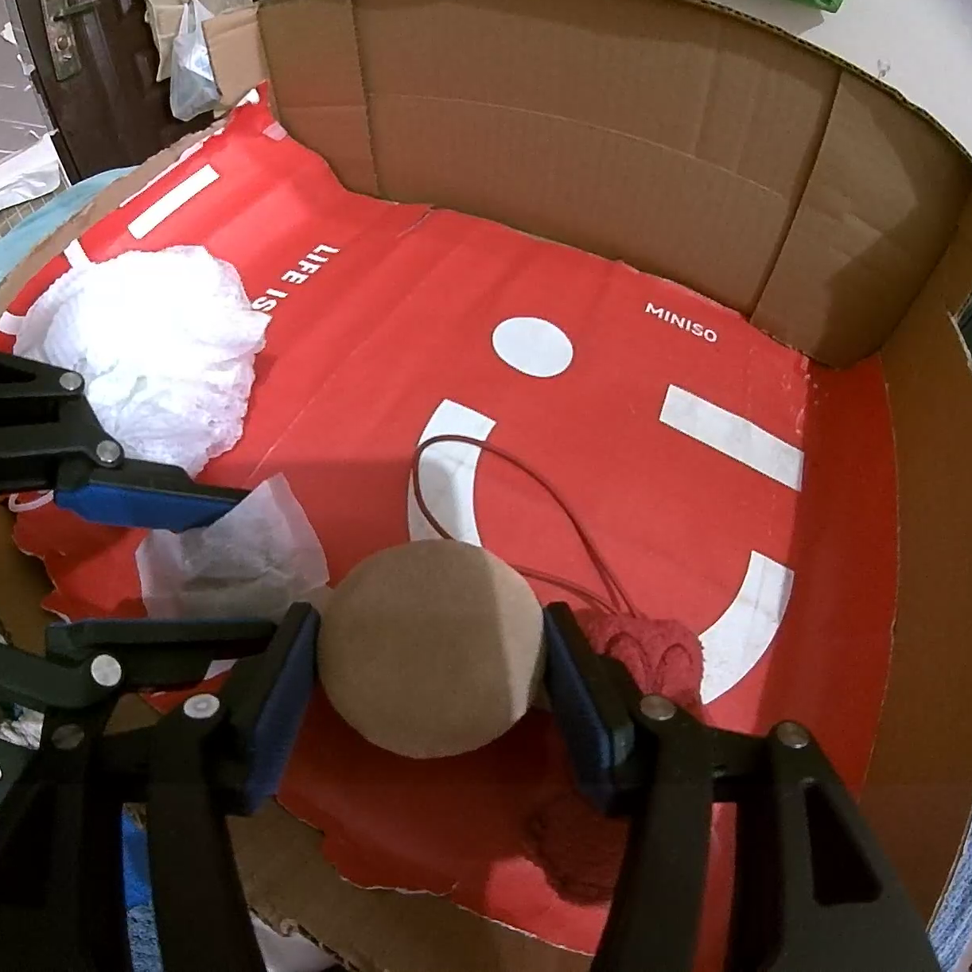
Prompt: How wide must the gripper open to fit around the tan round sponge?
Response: 5.1 cm.

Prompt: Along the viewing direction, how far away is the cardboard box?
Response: 13.7 cm.

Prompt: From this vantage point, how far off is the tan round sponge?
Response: 10.5 cm.

